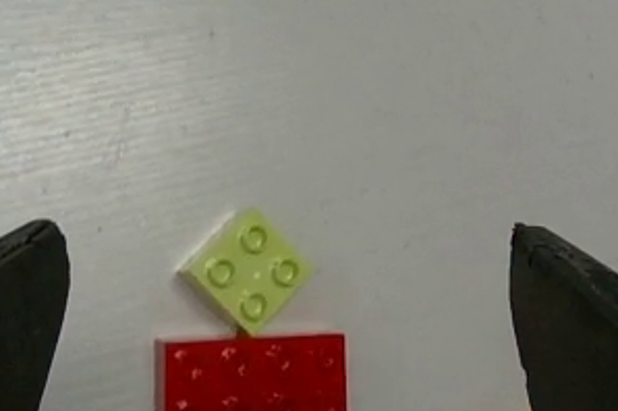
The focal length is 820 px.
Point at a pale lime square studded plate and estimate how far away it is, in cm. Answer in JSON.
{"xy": [245, 268], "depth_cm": 27.6}
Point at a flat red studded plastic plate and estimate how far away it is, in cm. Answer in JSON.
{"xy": [256, 382], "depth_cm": 27.1}
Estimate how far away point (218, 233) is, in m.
0.291
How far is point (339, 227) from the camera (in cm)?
31.2
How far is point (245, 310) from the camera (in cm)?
27.0
